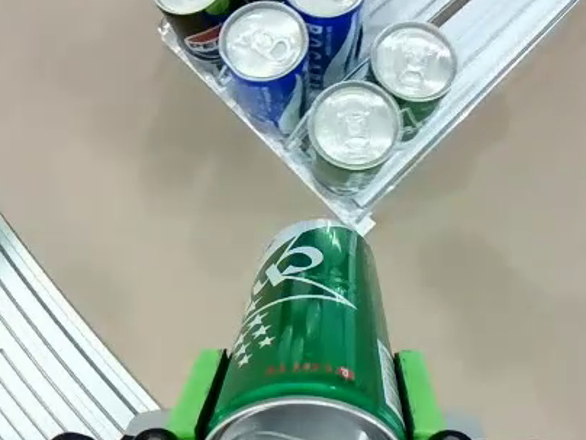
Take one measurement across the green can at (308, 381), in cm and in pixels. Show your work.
True span ≈ 4.1 cm
Endpoints: (222, 379), (398, 385)
Span in the image = √((398 − 222)² + (385 − 379)²) = 176 px
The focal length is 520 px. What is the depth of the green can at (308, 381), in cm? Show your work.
Distance = focal length × true span ÷ span in the image = 520 × 4.1 ÷ 176 = 12.1 cm
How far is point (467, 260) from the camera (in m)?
0.418
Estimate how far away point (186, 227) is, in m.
0.429
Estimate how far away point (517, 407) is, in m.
0.408
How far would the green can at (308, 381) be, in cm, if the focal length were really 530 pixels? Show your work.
Distance = focal length × true span ÷ span in the image = 530 × 4.1 ÷ 176 = 12.3 cm
